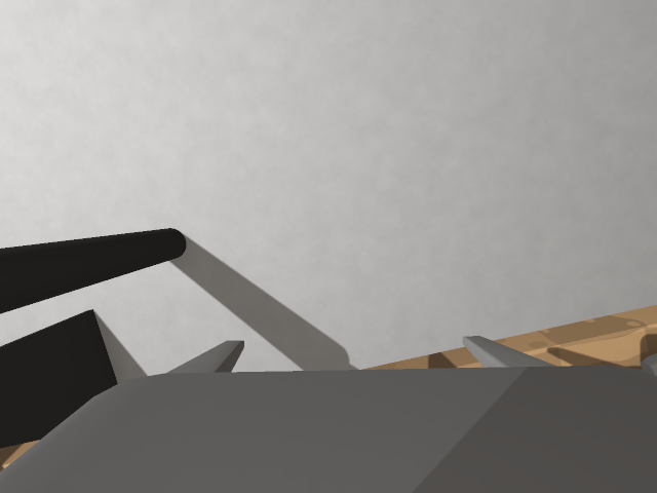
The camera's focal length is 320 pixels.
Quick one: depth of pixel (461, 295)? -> 94.4 centimetres.
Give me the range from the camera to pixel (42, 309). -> 97.2 centimetres.
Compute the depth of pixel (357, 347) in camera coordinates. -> 96.8 centimetres.
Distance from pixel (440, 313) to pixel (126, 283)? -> 92.8 centimetres.
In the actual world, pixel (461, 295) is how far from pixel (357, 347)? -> 34.0 centimetres.
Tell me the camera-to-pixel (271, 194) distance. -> 92.0 centimetres.
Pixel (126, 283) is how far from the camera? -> 95.8 centimetres.
